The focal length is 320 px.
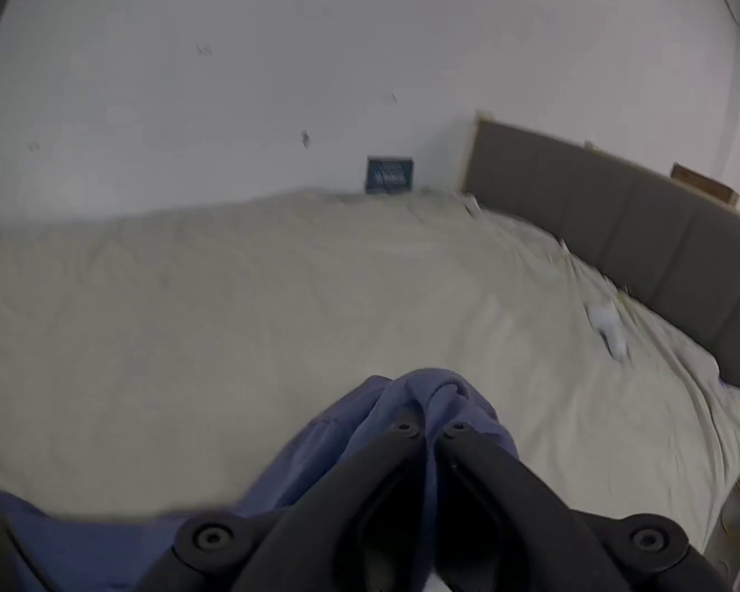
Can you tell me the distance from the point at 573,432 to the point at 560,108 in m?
1.463

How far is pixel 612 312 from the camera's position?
0.459 metres

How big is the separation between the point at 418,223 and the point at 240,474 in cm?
62.3

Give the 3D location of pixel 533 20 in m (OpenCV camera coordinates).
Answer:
(0.607, -1.120, 0.832)

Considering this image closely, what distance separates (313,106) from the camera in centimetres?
87.2

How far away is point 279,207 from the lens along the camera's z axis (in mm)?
770

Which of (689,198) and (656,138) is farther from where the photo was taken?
(656,138)

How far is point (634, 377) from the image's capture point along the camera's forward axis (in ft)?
1.217

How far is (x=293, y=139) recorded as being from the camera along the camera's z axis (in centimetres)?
91.3

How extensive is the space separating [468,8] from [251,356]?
1246 millimetres

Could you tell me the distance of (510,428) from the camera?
324mm

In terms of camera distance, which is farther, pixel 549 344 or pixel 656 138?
pixel 656 138

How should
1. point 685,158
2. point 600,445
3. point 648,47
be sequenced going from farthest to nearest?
1. point 685,158
2. point 648,47
3. point 600,445

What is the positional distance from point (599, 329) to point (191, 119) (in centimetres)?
113.8

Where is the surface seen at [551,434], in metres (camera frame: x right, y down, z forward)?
(0.206, 0.171, 0.314)

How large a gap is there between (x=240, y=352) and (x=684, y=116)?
2375 mm

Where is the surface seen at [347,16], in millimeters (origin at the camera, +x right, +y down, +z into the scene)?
(-114, -834, 718)

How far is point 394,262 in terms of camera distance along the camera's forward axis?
0.579 metres

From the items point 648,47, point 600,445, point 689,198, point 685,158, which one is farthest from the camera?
point 685,158

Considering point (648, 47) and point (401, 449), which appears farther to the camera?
point (648, 47)

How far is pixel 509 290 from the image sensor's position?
0.527 meters

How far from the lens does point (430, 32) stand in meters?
0.812

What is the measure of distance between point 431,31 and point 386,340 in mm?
1036
